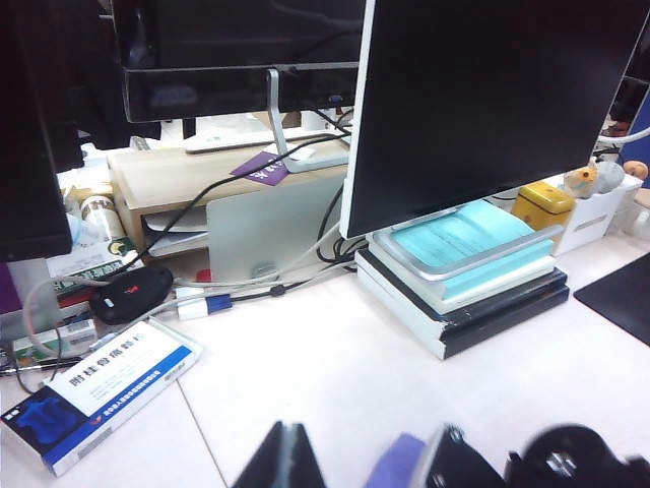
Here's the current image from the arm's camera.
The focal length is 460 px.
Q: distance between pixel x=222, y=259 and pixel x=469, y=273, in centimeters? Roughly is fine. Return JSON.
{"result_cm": 37}
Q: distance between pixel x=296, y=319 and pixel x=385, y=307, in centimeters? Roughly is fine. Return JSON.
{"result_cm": 15}
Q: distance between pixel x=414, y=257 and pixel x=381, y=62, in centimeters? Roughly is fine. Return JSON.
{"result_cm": 31}
